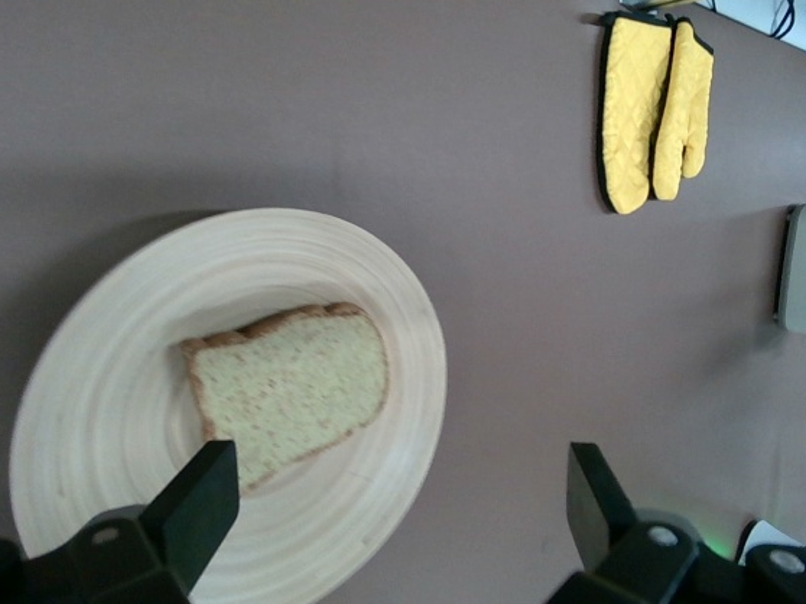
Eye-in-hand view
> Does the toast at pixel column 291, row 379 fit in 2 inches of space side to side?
no
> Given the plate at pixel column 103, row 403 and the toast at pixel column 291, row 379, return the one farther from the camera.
That's the toast.
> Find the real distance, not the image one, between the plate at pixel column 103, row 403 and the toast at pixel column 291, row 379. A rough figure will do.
The distance is about 12 centimetres.
